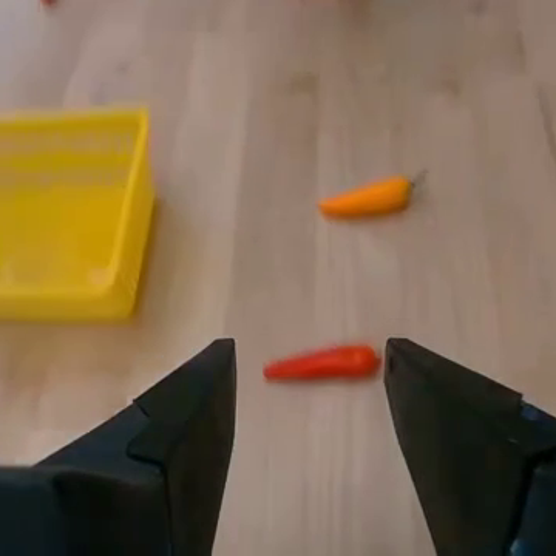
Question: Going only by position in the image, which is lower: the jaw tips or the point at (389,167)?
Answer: the jaw tips

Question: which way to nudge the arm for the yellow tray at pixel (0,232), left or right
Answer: left

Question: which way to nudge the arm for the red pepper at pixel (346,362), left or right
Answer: right

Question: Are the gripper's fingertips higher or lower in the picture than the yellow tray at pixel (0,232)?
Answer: lower

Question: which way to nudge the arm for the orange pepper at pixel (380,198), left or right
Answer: right

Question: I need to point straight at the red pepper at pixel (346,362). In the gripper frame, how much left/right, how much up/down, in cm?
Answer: right 2.8 cm, down 6.3 cm

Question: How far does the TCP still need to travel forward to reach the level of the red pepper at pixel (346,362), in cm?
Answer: approx. 11.7 cm

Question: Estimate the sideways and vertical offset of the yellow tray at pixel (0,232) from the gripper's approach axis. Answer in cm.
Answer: left 17.9 cm, down 2.2 cm

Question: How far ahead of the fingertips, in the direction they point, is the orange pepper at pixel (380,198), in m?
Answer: approx. 0.186 m

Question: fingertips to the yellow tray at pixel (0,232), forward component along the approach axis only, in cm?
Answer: approx. 20.9 cm

